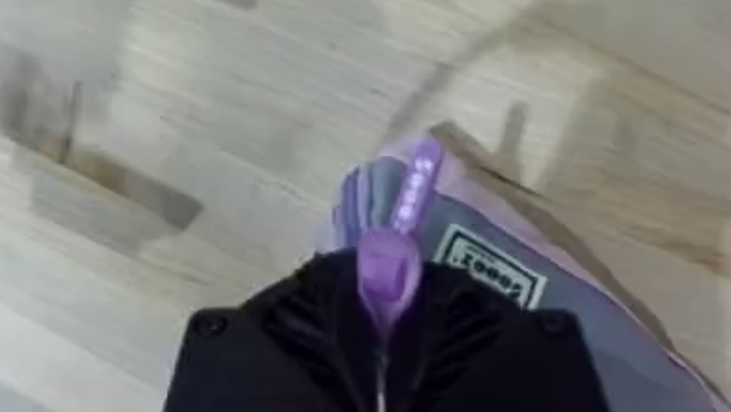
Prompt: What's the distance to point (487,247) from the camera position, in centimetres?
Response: Maybe 23 centimetres.

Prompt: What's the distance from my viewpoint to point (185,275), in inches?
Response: Point (185,275) sits about 14 inches away.

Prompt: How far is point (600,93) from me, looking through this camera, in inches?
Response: Somewhere near 11 inches.

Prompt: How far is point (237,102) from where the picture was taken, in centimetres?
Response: Somewhere near 33 centimetres.

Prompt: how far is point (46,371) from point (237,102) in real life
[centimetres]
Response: Estimated: 19 centimetres.

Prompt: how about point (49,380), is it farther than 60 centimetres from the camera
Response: No

